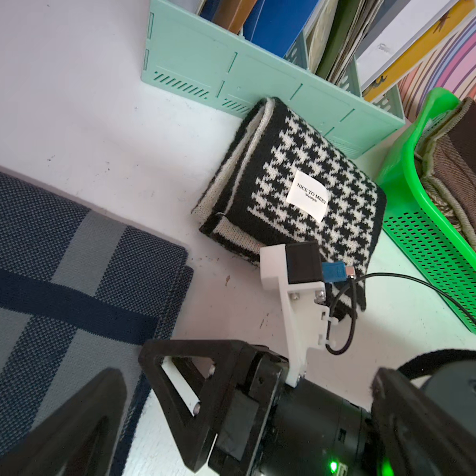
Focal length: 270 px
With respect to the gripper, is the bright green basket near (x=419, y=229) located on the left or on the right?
right
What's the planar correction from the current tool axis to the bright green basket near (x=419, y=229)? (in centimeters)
right 23.2 cm, then down 6.7 cm
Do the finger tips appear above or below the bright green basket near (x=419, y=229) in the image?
below
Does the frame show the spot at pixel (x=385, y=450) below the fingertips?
yes
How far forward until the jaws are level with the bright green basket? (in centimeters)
25.9 cm
